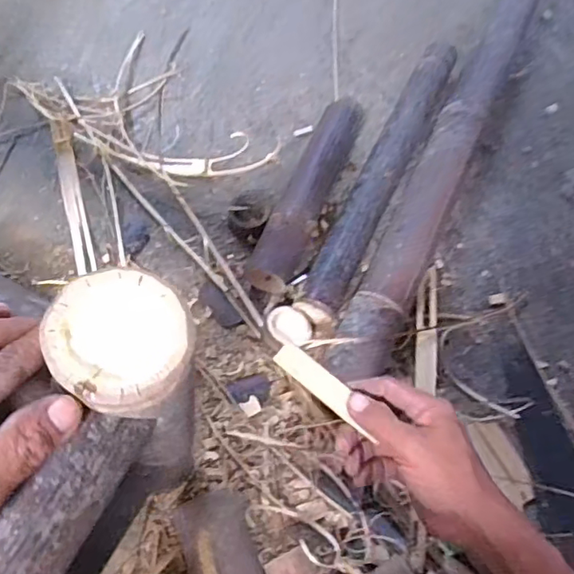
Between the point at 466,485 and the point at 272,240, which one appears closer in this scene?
the point at 466,485

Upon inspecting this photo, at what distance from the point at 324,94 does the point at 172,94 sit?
235mm

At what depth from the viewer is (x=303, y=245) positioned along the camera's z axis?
0.80 metres

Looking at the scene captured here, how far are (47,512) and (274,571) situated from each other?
395 millimetres

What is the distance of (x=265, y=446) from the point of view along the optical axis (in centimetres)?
68.6

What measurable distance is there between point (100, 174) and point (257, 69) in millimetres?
306

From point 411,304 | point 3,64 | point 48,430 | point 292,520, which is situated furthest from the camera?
point 3,64

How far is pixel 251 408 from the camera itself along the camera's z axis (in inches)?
27.80

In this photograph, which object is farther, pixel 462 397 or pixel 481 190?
pixel 481 190

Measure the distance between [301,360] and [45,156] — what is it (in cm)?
55.7

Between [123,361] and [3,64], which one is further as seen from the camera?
[3,64]

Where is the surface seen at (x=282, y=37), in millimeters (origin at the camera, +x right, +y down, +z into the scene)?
(-13, -398, 946)

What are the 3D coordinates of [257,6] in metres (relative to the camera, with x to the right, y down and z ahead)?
(-0.054, -0.455, 0.964)

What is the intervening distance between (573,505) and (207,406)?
44.4cm

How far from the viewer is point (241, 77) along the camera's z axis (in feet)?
2.98

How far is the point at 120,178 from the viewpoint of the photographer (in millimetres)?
796

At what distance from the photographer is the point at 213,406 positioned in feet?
2.29

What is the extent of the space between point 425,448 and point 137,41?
0.78 meters

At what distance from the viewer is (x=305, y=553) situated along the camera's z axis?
1.963 ft

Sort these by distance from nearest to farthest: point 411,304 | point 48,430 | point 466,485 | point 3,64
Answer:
point 48,430, point 466,485, point 411,304, point 3,64

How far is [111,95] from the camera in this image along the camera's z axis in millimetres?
852

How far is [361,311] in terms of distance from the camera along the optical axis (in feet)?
2.32

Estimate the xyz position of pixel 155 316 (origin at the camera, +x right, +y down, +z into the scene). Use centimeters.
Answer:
(-6.7, 1.5, 27.9)
